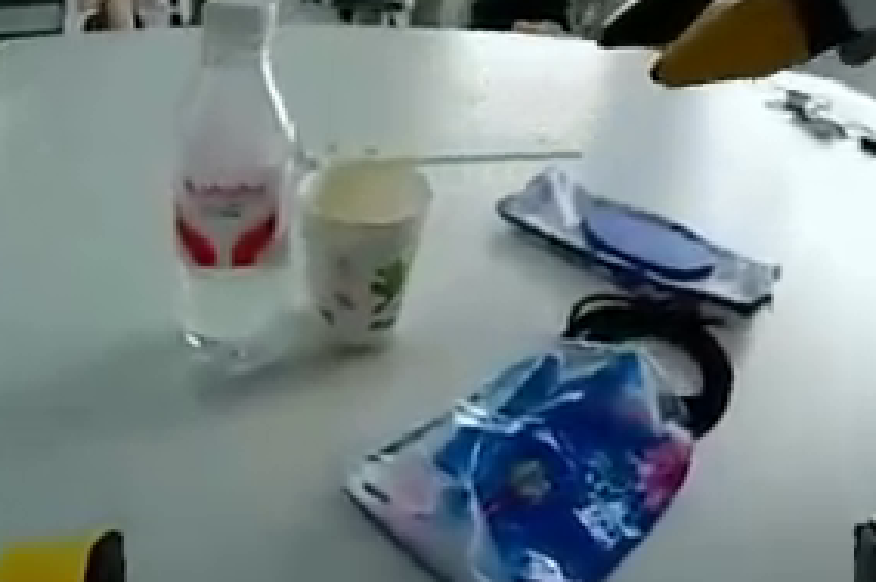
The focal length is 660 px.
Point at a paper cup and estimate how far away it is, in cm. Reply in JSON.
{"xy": [360, 230], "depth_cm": 29.8}
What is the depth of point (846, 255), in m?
0.581
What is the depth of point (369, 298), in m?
0.324
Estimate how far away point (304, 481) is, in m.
0.260
